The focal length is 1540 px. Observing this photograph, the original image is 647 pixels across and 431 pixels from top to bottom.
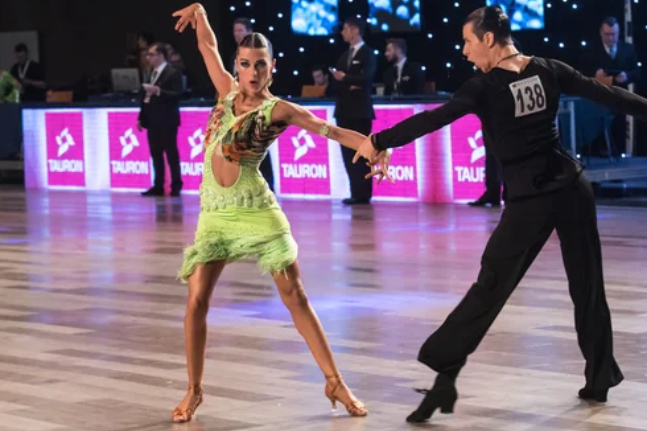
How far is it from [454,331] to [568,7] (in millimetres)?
14851

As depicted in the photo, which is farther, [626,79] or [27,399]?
[626,79]

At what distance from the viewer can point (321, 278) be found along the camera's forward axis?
10.8 metres

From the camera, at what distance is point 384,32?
22484 mm

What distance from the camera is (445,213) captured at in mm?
15382

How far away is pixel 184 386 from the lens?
7.07 metres

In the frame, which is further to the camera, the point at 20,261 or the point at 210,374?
the point at 20,261

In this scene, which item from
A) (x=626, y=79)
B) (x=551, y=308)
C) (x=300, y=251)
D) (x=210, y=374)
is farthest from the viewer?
(x=626, y=79)

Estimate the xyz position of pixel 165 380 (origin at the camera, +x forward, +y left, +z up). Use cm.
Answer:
(725, 74, -77)

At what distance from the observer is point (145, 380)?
7.26 meters

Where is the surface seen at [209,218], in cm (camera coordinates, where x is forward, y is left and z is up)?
(633, 47, -1)

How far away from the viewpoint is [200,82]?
24611mm

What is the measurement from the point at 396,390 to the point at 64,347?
2271 mm

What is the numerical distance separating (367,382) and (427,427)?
1004 mm

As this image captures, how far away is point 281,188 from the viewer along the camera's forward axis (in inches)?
718

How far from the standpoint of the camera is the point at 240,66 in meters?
6.25

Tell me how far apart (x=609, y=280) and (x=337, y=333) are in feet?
8.51

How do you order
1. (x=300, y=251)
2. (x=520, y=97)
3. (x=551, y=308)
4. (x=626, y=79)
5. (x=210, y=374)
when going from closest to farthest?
(x=520, y=97)
(x=210, y=374)
(x=551, y=308)
(x=300, y=251)
(x=626, y=79)

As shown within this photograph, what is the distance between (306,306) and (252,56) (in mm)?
1038

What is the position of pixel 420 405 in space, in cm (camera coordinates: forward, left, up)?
(614, -39, -75)

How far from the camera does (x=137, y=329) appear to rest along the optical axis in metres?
8.80

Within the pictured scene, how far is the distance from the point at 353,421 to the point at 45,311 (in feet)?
13.0
